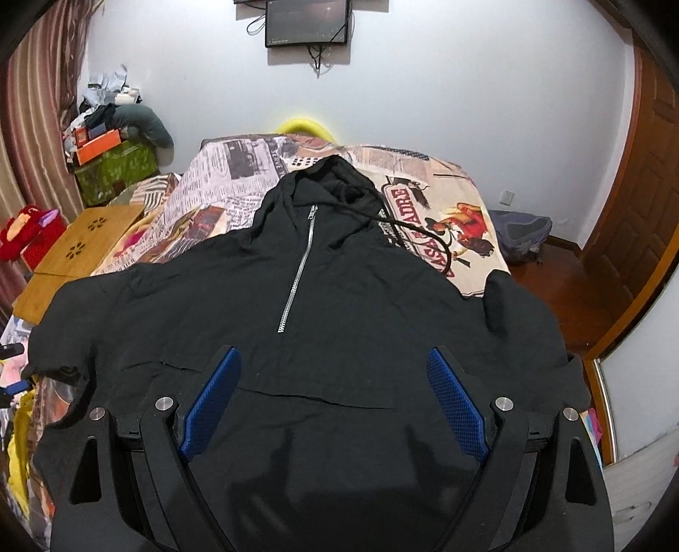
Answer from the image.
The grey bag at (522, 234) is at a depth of 111 cm.
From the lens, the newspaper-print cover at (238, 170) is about 53 cm away.
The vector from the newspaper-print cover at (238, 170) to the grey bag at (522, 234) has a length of 136 cm.
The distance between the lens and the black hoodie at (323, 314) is 28 cm.
